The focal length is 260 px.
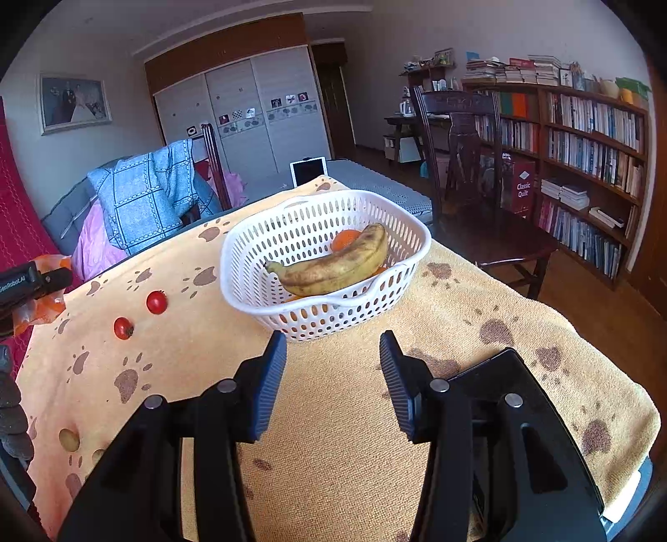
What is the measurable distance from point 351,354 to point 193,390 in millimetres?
142

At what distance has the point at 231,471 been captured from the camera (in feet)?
0.142

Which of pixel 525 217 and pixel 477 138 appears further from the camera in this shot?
pixel 525 217

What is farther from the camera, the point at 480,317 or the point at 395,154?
the point at 395,154

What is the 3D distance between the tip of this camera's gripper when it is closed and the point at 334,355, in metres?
0.076

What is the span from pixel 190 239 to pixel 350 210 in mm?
321

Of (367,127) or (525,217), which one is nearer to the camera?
(525,217)

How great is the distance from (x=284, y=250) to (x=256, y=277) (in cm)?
5.1

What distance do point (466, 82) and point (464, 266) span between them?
2.217 metres

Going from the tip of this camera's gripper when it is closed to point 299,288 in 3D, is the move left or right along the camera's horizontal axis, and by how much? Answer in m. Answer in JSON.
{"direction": "left", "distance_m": 0.025}

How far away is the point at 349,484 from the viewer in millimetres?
115

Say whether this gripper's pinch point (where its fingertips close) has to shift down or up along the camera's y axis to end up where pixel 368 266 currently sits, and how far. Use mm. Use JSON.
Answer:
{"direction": "up", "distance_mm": 42}

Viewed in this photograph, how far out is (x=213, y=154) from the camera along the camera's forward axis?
0.714m

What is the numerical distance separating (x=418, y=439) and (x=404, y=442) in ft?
0.300

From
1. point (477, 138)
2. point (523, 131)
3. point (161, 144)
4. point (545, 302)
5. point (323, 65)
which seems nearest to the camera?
point (477, 138)

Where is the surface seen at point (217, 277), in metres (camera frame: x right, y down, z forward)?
(-0.151, 0.005, 0.320)

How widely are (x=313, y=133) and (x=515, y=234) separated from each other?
3.353 metres

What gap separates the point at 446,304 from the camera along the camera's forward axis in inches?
8.44

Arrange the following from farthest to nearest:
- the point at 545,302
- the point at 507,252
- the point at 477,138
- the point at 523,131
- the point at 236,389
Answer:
1. the point at 523,131
2. the point at 545,302
3. the point at 477,138
4. the point at 507,252
5. the point at 236,389

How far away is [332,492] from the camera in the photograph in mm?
112

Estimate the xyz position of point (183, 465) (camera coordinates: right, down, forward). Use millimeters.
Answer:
(-110, 144, 127)

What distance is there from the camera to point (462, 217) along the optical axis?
93.9 centimetres

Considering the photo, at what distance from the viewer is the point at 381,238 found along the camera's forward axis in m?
0.216

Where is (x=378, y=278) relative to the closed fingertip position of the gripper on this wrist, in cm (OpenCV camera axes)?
(2.8, -3.3, 2.4)

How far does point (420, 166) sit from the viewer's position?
3.057m

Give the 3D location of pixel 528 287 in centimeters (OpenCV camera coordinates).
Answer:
(97.4, 7.0, 98.7)

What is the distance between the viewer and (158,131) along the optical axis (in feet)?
8.663
